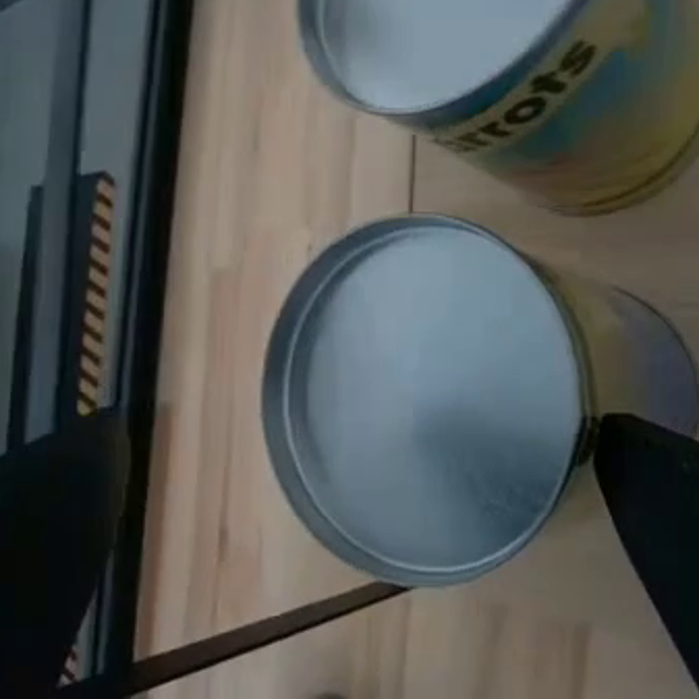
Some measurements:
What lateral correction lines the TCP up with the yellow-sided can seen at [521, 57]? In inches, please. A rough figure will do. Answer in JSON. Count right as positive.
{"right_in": 1}
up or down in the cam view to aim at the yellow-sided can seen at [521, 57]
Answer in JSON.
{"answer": "up"}
